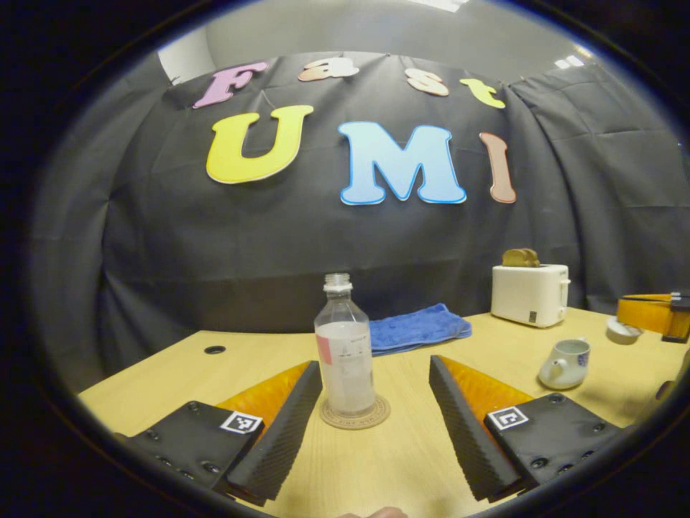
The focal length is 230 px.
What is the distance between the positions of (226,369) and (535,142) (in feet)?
4.659

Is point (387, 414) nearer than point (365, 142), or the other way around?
point (387, 414)

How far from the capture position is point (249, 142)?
62.7 cm

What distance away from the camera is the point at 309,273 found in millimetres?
618

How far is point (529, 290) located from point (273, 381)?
24.04 inches

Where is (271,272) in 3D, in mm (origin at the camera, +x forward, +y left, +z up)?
(617, 207, -41)

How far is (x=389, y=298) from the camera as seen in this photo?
0.623 metres

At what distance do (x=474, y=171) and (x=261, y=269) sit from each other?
2.526 feet

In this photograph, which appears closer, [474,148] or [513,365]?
[513,365]

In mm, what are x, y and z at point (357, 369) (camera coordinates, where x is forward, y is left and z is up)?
(227, -11, -139)

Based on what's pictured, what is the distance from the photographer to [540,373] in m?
0.201

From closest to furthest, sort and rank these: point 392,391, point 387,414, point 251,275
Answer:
point 387,414 < point 392,391 < point 251,275

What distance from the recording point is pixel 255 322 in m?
0.619

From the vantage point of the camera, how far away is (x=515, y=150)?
0.652m

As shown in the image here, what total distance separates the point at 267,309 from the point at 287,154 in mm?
523

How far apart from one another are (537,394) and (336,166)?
74.5 centimetres

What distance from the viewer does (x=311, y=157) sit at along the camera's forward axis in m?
0.629

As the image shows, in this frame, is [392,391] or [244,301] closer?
[392,391]

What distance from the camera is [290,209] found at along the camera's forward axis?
62.3 cm

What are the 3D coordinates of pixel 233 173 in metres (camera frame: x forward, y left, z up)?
(0.618, 0.358, 0.302)

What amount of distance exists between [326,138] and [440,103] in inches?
19.83

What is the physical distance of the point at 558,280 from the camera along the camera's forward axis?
1.219ft

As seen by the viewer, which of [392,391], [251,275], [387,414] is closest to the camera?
[387,414]
